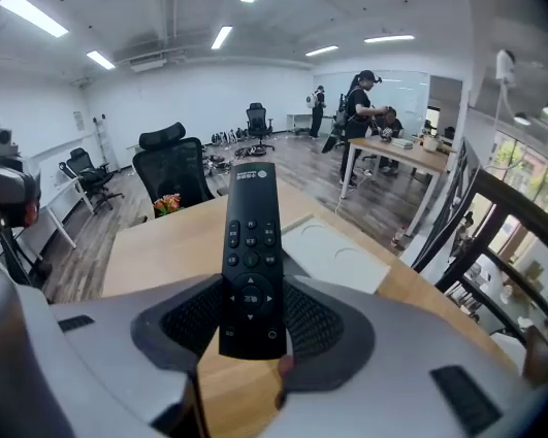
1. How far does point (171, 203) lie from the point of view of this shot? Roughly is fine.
0.78 meters
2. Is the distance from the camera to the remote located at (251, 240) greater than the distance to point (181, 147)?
no
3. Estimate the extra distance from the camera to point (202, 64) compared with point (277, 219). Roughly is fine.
2.87 meters
